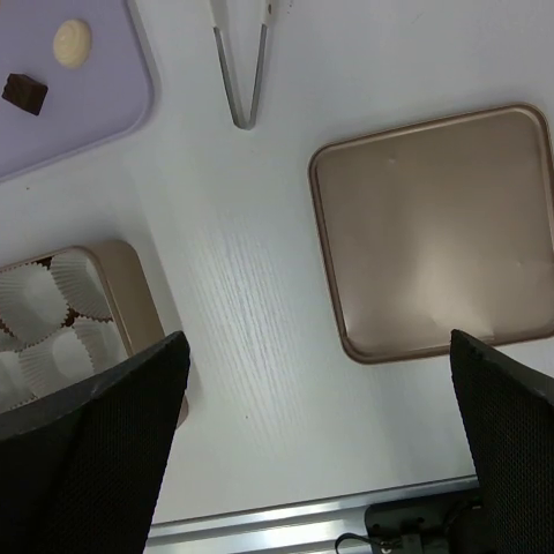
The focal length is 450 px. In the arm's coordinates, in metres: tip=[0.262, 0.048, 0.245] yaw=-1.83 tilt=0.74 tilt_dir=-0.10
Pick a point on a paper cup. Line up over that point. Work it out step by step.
Paper cup: pixel (74, 270)
Where the gripper would land: (359, 267)
Offset right in the picture ~ -0.244 m
Offset up in the picture ~ -0.003 m
Picture right, in the arm's axes = (cos(yaw), sin(yaw)) = (cos(-1.83), sin(-1.83)) = (-0.256, -0.967)
Picture up, in the arm's axes = (-sin(yaw), cos(yaw)) = (0.967, -0.256)
Move = offset right * picture right + offset up * picture up = -0.244 * (-0.256, -0.967) + (-0.003) * (0.967, -0.256) = (0.060, 0.237) m
New position = tip + move = (0.262, 0.048) + (0.060, 0.237) = (0.322, 0.285) m
Distance to move = sqrt(0.060**2 + 0.237**2) = 0.244 m
Lined up to begin with (within 0.02 m)? 0.244 >= 0.02, so no
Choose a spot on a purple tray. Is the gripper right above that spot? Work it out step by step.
Purple tray: pixel (97, 103)
Where the gripper would land: (359, 267)
Offset right in the picture ~ -0.223 m
Offset up in the picture ~ 0.139 m
Picture right, in the arm's axes = (cos(yaw), sin(yaw)) = (cos(-1.83), sin(-1.83)) = (-0.256, -0.967)
Picture up, in the arm's axes = (-sin(yaw), cos(yaw)) = (0.967, -0.256)
Move = offset right * picture right + offset up * picture up = -0.223 * (-0.256, -0.967) + 0.139 * (0.967, -0.256) = (0.192, 0.180) m
New position = tip + move = (0.262, 0.048) + (0.192, 0.180) = (0.454, 0.228) m
Distance to move = sqrt(0.192**2 + 0.180**2) = 0.263 m
Lined up (within 0.02 m)? 0.263 >= 0.02, so no
